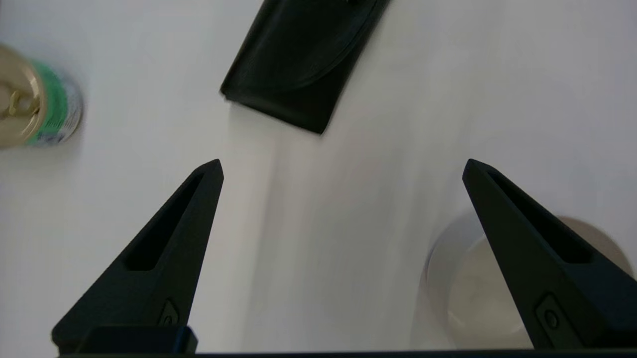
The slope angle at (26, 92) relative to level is 5°.
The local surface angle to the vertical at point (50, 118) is 1°.
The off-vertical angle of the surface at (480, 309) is 88°.
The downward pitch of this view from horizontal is 85°.
